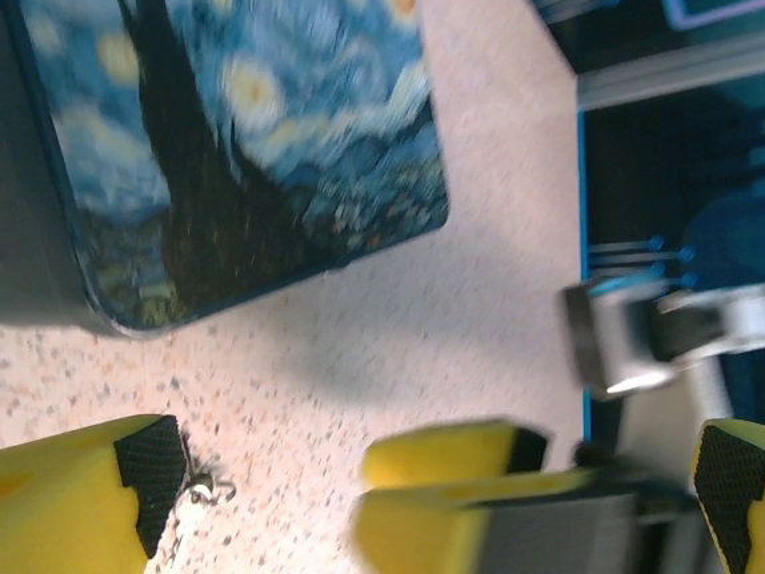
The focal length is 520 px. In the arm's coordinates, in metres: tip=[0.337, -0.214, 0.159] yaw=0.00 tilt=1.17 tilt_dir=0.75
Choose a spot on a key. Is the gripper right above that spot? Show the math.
Key: at (200, 490)
Where the gripper would land: (42, 402)
Error right in the image ≈ 0.063 m
Error up in the image ≈ -0.039 m
Image right, in the arm's axes = (cos(yaw), sin(yaw)) = (cos(0.00), sin(0.00)) = (1.000, 0.000)
Image up, in the arm's axes = (-sin(yaw), cos(yaw)) = (0.000, 1.000)
Move = error right * image right + error up * image up = 0.063 * (1.000, 0.000) + (-0.039) * (0.000, 1.000) = (0.063, -0.039) m
Target = tip + move = (0.337, -0.214) + (0.063, -0.039) = (0.400, -0.253) m
Length of the move = sqrt(0.063^2 + (-0.039)^2) = 0.074 m
Lined up (within 0.02 m)? 0.074 >= 0.02, so no
